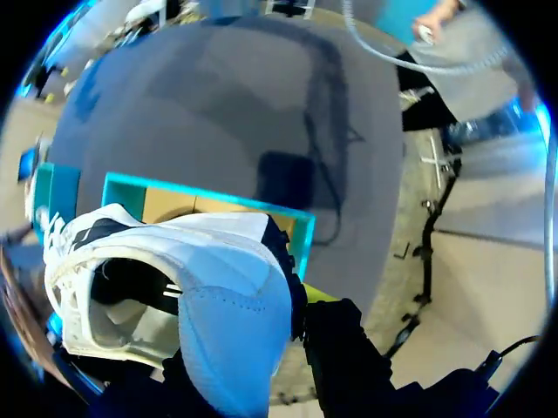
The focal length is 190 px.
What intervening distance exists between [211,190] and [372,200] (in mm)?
352

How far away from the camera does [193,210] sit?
0.363m

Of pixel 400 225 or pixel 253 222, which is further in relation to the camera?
pixel 400 225

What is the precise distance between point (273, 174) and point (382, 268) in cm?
33.6

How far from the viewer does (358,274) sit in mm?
378

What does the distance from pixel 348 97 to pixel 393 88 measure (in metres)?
0.182

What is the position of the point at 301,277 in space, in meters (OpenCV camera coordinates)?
(0.031, 0.086, 0.234)

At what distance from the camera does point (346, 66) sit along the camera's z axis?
36.2cm

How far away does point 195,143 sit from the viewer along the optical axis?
0.364m

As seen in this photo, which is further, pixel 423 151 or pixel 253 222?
pixel 423 151

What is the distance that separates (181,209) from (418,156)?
1.654 metres

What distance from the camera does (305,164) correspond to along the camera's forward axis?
1.213ft

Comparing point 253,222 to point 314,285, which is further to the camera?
point 314,285

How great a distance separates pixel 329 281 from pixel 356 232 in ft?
0.402

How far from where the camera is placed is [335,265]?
37.6 centimetres

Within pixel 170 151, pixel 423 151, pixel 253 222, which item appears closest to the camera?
pixel 253 222

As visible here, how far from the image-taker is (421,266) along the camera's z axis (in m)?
1.175

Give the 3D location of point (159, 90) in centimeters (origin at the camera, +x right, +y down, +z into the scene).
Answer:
(-33.5, -35.0, 35.6)

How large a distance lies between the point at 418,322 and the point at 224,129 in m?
2.036

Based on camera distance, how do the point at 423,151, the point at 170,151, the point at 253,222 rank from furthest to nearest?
the point at 423,151 → the point at 170,151 → the point at 253,222

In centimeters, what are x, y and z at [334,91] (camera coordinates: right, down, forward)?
(13.8, -29.6, 36.5)

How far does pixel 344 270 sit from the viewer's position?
0.377 m
